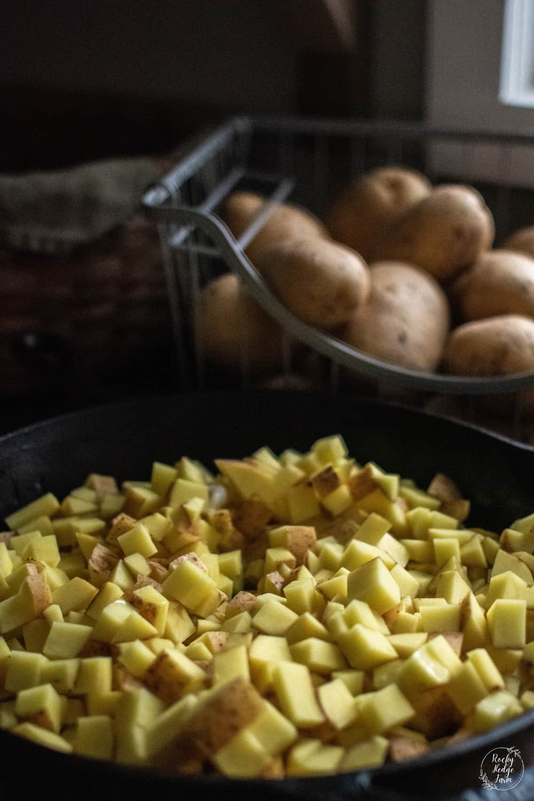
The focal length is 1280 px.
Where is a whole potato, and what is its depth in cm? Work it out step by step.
Location: (440, 233)
Edge pixels: (371, 259), (490, 212)
Apparent size = √((490 − 371)² + (259 − 212)²) = 128 px
Physical size ≈ 8.5 cm
Depth = focal length × physical size ÷ apparent size = 1280 × 8.5 ÷ 128 = 85.0 cm
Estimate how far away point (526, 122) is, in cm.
97.2
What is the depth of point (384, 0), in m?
1.044
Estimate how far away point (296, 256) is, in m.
0.781
